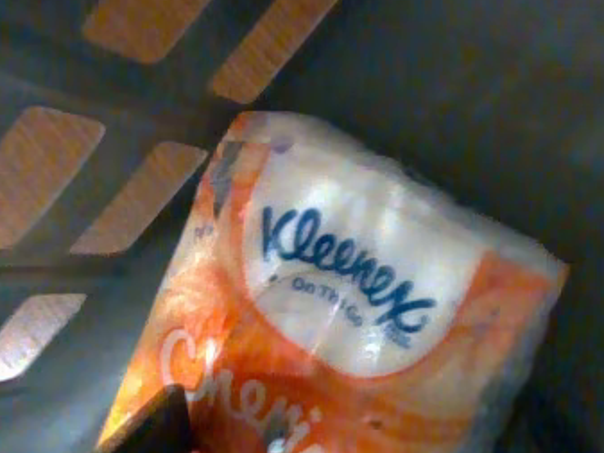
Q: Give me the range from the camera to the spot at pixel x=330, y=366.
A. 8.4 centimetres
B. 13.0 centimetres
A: A.
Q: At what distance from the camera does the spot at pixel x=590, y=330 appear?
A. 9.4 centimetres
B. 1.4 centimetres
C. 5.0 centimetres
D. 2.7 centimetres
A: A.
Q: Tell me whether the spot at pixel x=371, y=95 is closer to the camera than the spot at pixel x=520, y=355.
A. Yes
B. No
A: B.
